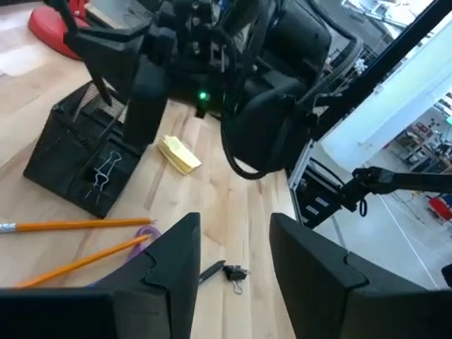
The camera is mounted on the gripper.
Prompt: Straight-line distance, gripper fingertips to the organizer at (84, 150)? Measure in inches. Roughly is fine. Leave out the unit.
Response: 12

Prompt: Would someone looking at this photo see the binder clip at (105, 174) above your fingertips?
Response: yes

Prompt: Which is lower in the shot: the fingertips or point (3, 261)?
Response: point (3, 261)

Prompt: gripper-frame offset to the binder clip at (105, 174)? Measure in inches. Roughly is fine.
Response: 5 left; 3 down; 10 forward

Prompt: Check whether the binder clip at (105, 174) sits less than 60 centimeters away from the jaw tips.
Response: yes

